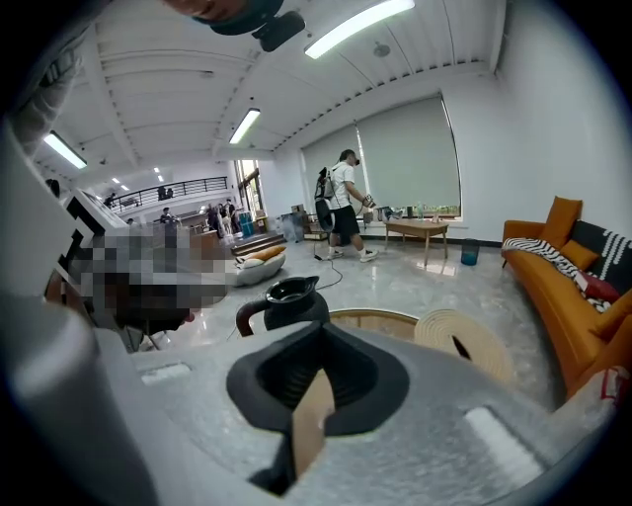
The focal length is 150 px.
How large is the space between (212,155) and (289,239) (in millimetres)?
3055

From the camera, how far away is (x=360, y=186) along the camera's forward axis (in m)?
3.040

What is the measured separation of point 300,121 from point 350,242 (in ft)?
9.754

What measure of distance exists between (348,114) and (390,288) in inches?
127.94

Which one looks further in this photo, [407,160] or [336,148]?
[336,148]

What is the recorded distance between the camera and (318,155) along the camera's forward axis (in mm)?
3465

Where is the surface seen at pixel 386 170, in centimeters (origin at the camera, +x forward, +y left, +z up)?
(257.1, -128.0, 151.3)

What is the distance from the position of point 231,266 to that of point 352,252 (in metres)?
1.833

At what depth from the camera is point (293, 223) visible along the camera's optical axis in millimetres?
3870

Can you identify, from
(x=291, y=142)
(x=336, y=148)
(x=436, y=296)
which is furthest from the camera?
(x=291, y=142)

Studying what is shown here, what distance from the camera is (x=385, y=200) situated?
2792 mm

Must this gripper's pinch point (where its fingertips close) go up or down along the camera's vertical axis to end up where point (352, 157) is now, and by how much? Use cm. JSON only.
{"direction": "up", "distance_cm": 131.4}

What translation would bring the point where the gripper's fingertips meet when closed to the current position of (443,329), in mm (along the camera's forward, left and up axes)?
(111, -242, -100)

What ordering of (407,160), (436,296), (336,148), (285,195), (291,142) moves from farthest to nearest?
1. (285,195)
2. (291,142)
3. (336,148)
4. (407,160)
5. (436,296)

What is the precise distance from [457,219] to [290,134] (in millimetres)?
4196

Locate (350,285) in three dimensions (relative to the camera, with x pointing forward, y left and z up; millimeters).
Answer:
(1478, -303, -365)

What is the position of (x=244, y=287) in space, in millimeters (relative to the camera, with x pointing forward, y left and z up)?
(1788, 976, -492)

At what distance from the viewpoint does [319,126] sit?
9.310 feet

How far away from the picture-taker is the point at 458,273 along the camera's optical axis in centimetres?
123.9

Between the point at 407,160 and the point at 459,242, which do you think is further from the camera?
the point at 407,160

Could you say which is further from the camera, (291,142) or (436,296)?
(291,142)

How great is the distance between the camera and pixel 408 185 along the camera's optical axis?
2.403 meters

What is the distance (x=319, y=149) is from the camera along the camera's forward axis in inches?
133.63

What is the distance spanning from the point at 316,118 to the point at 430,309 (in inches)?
156.48

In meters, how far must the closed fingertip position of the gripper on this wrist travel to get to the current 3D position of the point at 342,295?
1.301

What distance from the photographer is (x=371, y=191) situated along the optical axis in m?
2.919

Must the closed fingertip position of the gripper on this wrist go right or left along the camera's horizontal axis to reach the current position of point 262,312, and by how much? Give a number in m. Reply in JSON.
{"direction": "left", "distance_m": 0.506}
